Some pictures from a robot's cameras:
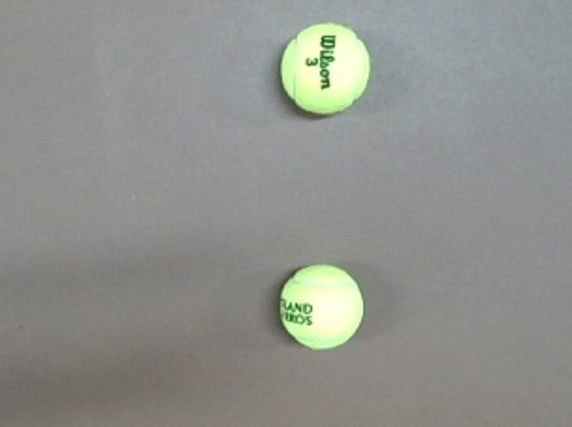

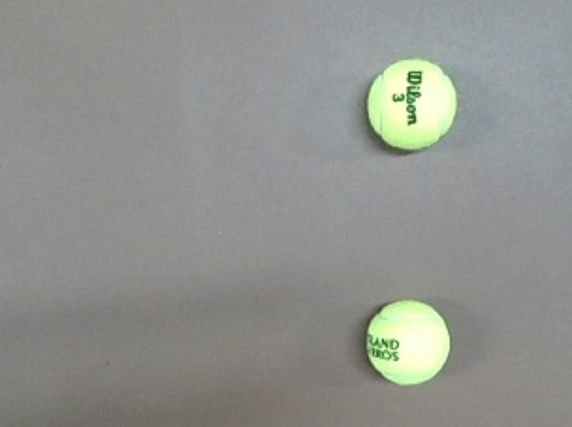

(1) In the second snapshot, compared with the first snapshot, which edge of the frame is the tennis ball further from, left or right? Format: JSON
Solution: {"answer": "left"}
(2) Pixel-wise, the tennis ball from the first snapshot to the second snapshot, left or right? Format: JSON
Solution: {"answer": "right"}
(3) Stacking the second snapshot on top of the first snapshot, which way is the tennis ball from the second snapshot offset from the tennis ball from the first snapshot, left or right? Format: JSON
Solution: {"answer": "right"}
